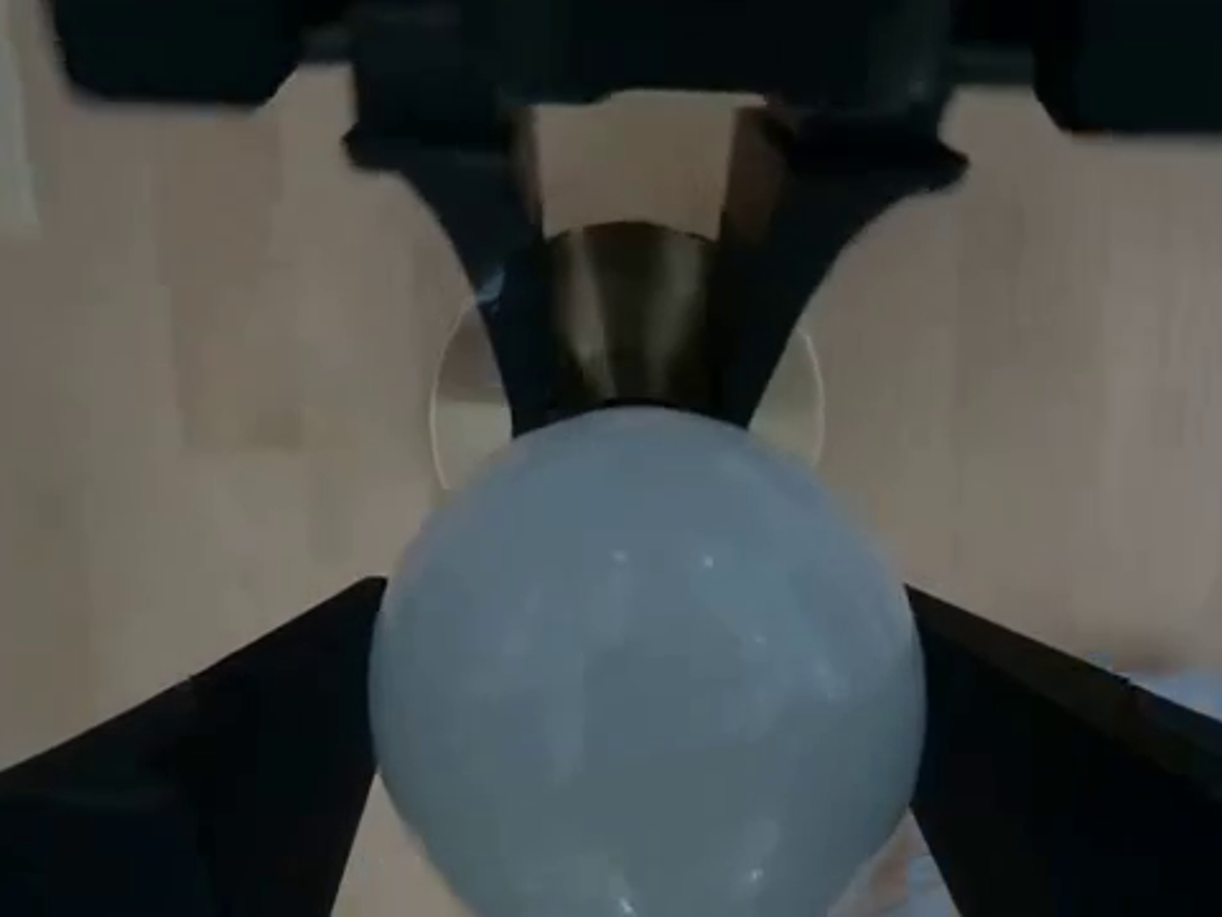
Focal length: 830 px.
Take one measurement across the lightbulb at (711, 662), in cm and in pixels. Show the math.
True size ≈ 5.7 cm
Opposite edges: (372, 662), (920, 662)
Size in pixels = 920 − 372 = 548 px
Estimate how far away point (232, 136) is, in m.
0.269
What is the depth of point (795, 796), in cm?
7.6
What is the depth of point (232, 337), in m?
0.281
